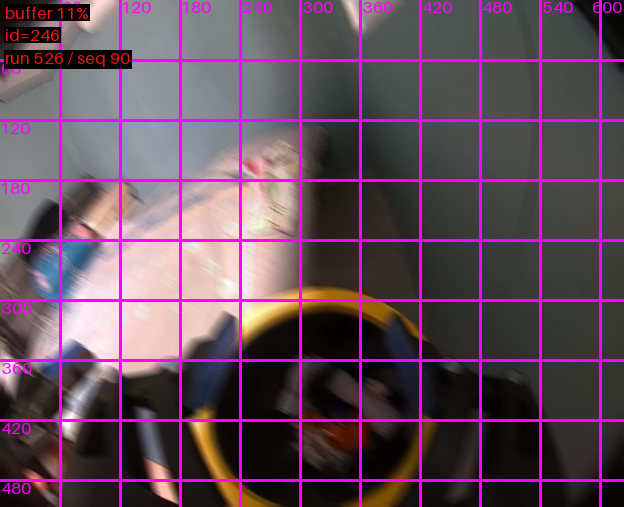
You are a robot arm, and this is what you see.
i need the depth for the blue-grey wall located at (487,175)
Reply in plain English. The blue-grey wall located at (487,175) has a depth from the camera of 0.187 meters.
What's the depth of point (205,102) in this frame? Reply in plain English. From the lens, point (205,102) is about 1.312 meters away.
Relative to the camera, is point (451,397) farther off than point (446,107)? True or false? false
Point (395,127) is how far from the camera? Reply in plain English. Relative to the camera, point (395,127) sits at a depth of 0.561 meters.
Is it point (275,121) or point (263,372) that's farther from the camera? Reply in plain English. Of the pair point (275,121) and point (263,372), the one farther out is point (275,121).
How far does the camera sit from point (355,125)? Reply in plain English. Point (355,125) is at a depth of 1.423 meters.
